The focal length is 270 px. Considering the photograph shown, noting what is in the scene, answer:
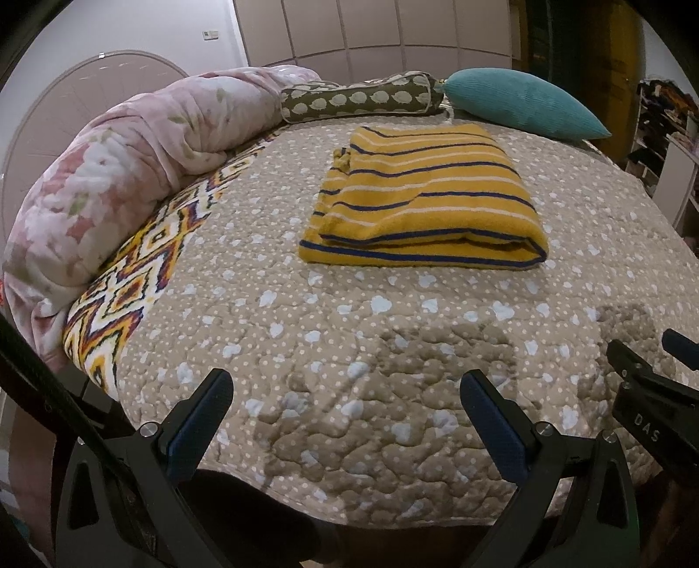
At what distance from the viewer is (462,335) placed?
174 millimetres

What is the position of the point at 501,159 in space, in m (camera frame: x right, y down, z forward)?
(0.149, -0.129, 0.207)

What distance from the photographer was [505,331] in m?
0.168

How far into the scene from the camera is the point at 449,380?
156 millimetres

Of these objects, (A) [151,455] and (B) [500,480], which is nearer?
(A) [151,455]

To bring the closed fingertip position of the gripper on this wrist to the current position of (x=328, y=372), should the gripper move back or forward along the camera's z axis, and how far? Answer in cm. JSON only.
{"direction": "forward", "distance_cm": 3.9}

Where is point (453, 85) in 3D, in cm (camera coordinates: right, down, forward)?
(22.0, -43.3, 40.6)

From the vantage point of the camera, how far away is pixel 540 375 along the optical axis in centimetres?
14.2

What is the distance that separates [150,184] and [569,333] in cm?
65.0

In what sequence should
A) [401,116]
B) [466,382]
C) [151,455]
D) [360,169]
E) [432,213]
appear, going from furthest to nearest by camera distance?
1. [401,116]
2. [360,169]
3. [432,213]
4. [466,382]
5. [151,455]

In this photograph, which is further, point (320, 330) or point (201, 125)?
point (201, 125)

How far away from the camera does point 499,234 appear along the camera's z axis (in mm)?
180

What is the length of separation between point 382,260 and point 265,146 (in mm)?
505

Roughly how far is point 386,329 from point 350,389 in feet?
0.164

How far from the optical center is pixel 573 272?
0.186 meters

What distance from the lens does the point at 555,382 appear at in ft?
0.449

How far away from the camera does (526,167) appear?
32.5cm

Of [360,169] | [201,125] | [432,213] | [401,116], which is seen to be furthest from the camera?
[401,116]

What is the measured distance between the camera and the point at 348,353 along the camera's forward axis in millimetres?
177

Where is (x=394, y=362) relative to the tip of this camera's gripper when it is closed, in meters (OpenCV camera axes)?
(0.030, 0.010, 0.038)

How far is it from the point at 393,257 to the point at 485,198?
0.093 meters

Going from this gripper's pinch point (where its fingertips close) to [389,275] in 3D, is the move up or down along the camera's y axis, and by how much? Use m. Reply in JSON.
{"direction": "up", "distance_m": 0.049}

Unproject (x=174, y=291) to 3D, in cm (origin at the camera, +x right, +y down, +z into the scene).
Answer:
(-18.5, -0.1, 24.4)

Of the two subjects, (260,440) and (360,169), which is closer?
(260,440)

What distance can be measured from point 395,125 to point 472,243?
1.425 feet

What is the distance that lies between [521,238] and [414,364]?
129 millimetres

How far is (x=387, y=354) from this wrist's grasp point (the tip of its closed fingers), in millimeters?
51
